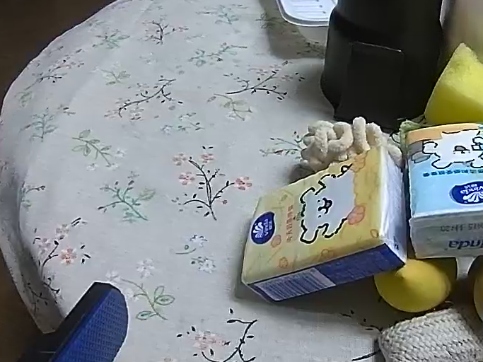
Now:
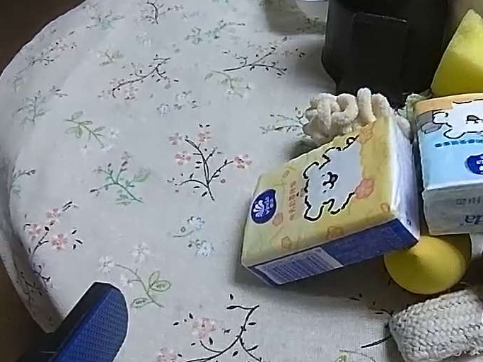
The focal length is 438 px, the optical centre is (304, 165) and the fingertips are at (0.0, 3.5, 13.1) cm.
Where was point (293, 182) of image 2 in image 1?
[291, 207]
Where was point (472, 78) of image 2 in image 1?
[462, 108]
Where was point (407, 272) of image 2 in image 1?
[395, 292]
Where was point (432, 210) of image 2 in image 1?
[418, 236]
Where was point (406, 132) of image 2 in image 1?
[397, 161]
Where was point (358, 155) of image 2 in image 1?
[352, 183]
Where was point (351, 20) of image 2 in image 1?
[348, 50]
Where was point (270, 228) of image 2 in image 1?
[268, 249]
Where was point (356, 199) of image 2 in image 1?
[348, 225]
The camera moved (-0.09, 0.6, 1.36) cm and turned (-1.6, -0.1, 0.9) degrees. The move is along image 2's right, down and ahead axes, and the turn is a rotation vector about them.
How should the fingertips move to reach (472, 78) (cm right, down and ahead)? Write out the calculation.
Same point in image 1: (462, 108)
Lens distortion: too large to triangulate
Estimated depth ≈ 20.4 cm
Right of the camera ≈ 8.4 cm
Down from the camera ≈ -4.3 cm
From the fingertips = (right, down, depth) - fingertips = (8.4, -4.3, 20.4) - (0.0, 3.5, 13.1) = (8.4, -7.8, 7.3) cm
Between the fingers? no
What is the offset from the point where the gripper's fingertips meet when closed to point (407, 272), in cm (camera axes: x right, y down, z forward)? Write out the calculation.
Same point in image 1: (395, 292)
Lens distortion: small
Corrected for the turn = (395, 292) rotated by (1.6, 0.1, -0.9) degrees = (397, 277)
Parallax in x = 397 - 407 = -10 px
Pixels from centre = 397 - 304 = 93 px
Depth = (focal length × move right - pixels from centre × move ahead) / parallax = (438 × (-0.09) - 93 × 1.36) / (-10) = (-39.42 - 126.48) / (-10) = -165.9 / (-10) = 16.6 cm
Right of the camera ≈ 4.1 cm
Down from the camera ≈ 4.2 cm
From the fingertips = (right, down, depth) - fingertips = (4.1, 4.2, 16.6) - (0.0, 3.5, 13.1) = (4.1, 0.7, 3.5) cm
Between the fingers? no
